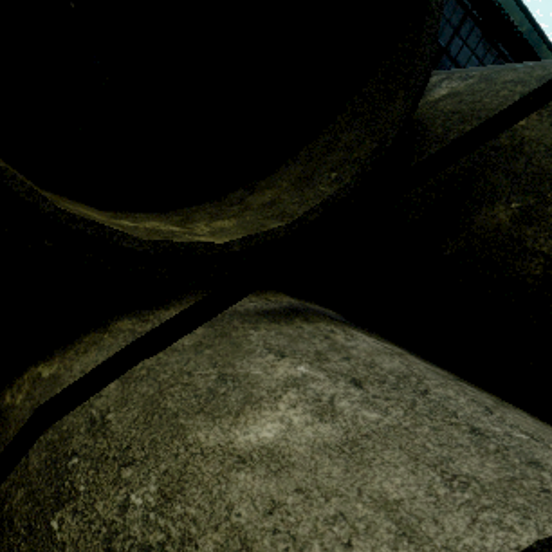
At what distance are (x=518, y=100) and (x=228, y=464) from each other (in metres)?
1.84

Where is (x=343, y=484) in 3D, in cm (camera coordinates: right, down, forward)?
(12, 39, 103)

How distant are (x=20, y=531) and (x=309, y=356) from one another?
32.7 inches

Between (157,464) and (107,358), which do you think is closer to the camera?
(157,464)

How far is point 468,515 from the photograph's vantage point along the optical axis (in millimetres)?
910

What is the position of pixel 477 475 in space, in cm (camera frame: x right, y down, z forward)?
(37, 37, 102)

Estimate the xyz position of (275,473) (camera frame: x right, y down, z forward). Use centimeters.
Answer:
(0, 39, 109)

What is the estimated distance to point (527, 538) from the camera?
2.78 feet

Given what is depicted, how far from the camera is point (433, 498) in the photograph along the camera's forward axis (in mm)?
958

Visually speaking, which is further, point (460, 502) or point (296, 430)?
point (296, 430)

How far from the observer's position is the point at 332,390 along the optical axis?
52.9 inches

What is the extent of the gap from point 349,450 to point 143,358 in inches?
30.4

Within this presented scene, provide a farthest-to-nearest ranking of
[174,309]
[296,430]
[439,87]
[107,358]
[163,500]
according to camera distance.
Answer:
1. [439,87]
2. [174,309]
3. [107,358]
4. [296,430]
5. [163,500]

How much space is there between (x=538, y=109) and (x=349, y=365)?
1291mm

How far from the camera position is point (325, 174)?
2.40 meters

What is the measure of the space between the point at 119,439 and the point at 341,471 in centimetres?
60

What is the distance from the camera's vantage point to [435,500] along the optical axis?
953 mm

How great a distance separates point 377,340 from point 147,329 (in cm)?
78

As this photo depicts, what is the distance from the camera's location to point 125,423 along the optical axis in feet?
4.71

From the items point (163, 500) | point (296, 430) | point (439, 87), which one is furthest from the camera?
point (439, 87)

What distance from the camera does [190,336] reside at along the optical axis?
5.84 ft

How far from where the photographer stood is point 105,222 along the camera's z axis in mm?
1960

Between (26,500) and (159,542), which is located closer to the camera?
(159,542)
